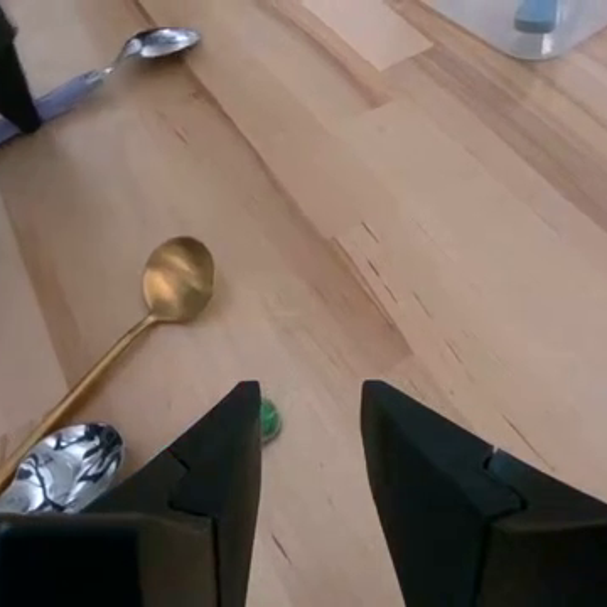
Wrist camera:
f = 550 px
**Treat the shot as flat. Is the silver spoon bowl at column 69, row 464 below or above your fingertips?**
Below

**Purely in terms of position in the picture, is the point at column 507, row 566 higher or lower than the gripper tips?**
Lower

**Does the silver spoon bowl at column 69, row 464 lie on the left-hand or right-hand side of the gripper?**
Left

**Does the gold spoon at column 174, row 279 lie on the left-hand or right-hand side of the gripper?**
Left

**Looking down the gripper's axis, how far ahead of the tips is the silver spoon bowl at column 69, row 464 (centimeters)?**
8 centimeters

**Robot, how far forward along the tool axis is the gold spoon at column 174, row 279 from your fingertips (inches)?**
6 inches

